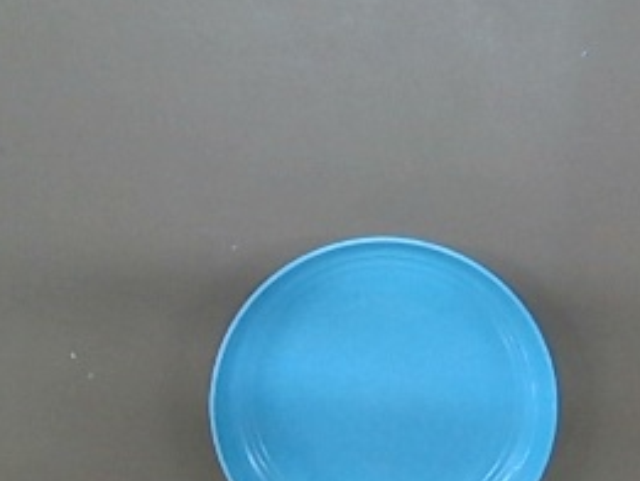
Question: what depth is the point at (513, 67) at
Answer: 53.3 centimeters

Question: Find the distance between the point at (334, 403) and the camera.
Answer: 56.1 centimeters

Question: How far from the camera would you say the point at (246, 116) is?
Answer: 54.8 centimeters

Question: In this picture, how far from the camera is the point at (207, 401)?
Answer: 57.3 centimeters

Question: I'd like the distance from the camera to the point at (77, 111).
Answer: 55.4 centimeters

Question: The point at (226, 87) — depth?
Answer: 54.6 centimeters

Question: How far back from the lens is the point at (437, 47)?
Answer: 53.5 centimeters

